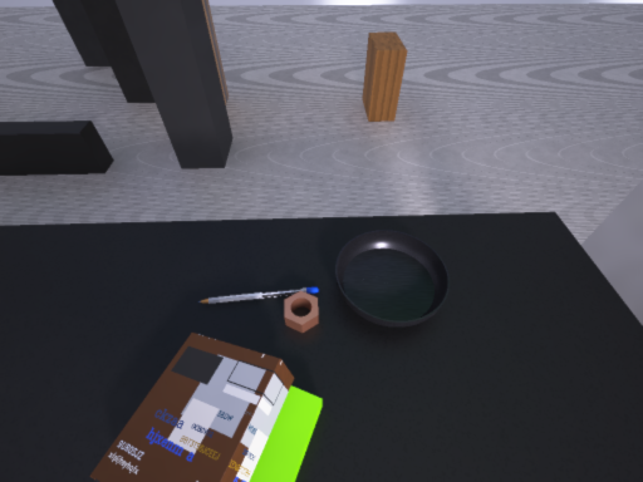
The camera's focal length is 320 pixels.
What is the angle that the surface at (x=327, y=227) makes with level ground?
0 deg

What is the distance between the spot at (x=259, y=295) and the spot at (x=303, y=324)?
0.073 m

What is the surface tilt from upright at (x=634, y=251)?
0 deg

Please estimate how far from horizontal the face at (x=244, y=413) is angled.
15 deg

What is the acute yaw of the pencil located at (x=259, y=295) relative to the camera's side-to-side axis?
7 deg

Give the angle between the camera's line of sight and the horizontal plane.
49 deg

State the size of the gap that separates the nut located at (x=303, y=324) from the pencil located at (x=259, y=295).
0.006 m

